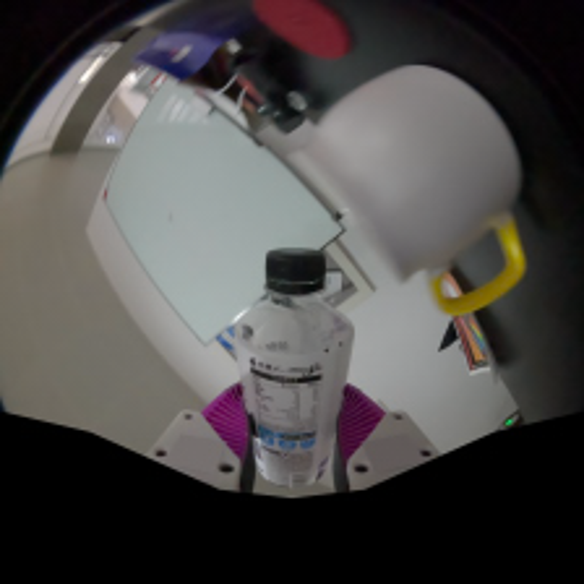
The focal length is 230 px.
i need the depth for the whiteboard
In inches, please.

32 inches.

